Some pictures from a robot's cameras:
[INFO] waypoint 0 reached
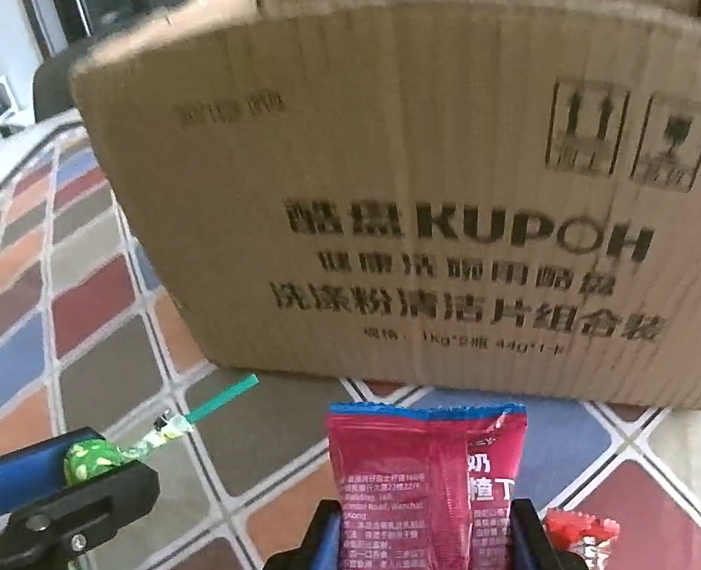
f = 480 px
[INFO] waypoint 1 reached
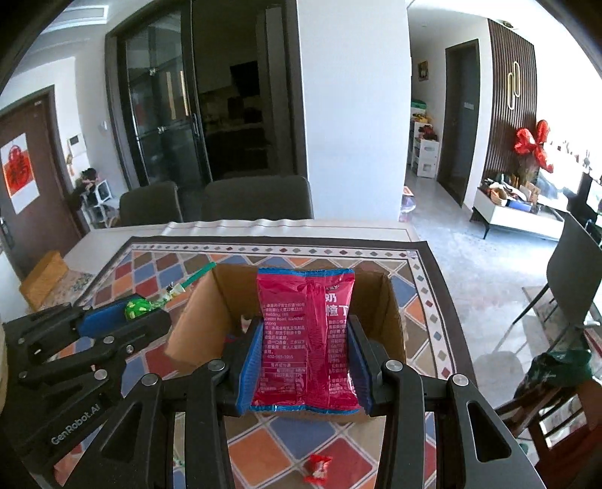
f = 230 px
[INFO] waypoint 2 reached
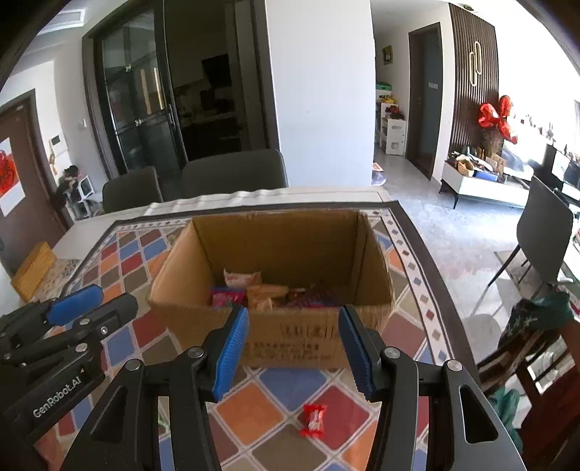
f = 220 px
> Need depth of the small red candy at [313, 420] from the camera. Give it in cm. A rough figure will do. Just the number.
20
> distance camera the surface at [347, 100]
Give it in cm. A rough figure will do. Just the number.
107
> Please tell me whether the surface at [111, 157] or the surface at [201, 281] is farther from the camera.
surface at [111, 157]
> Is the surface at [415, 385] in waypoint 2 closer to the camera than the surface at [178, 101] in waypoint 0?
yep
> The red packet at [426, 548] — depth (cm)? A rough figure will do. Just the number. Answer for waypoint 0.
9
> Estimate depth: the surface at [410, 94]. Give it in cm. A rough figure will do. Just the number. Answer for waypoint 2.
232
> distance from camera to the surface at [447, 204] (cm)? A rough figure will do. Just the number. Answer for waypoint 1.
237
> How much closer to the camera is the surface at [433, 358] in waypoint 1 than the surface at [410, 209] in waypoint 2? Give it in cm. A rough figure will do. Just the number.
158
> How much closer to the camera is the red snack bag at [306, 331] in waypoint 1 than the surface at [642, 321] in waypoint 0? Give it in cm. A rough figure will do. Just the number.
2
